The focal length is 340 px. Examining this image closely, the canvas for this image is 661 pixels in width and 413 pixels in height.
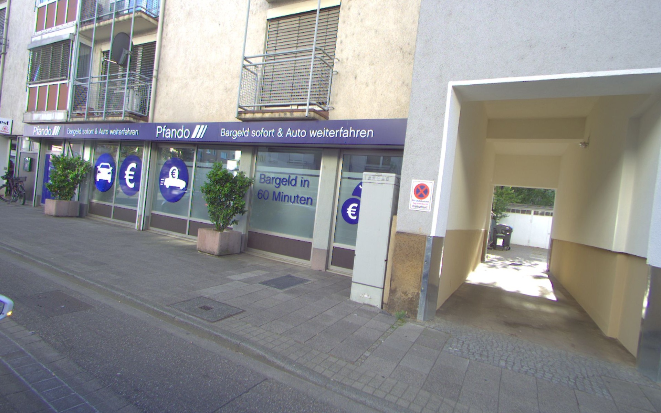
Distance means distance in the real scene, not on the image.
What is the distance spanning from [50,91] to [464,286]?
1406 centimetres

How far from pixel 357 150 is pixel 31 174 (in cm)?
1391

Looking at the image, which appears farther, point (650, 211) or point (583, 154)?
point (583, 154)

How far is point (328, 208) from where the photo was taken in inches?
272

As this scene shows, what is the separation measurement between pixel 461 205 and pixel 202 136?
5930 millimetres

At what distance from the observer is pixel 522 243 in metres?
26.4

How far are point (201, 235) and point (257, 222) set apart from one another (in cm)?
133

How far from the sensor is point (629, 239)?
15.6ft

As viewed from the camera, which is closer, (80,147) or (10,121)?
(80,147)

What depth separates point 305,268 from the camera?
711 cm

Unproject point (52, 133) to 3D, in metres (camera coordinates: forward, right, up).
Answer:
(11.41, -9.40, 2.65)

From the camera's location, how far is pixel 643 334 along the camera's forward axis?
3.67 meters

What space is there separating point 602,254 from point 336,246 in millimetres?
4678

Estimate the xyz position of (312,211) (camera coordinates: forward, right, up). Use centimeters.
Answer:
(720, -42, 9)

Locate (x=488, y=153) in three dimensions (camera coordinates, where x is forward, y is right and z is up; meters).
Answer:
(10.11, 4.64, 1.78)

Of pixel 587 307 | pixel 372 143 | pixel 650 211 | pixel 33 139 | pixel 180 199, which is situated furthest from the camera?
pixel 33 139

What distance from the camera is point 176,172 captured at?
9.29m

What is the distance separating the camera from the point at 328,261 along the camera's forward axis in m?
6.93

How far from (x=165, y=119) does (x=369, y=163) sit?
576cm

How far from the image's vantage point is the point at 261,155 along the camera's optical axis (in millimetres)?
8152

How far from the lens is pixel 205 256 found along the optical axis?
716cm

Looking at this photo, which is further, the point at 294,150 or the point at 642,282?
the point at 294,150

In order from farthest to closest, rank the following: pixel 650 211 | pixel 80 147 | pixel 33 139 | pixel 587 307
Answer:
pixel 33 139 > pixel 80 147 > pixel 587 307 > pixel 650 211
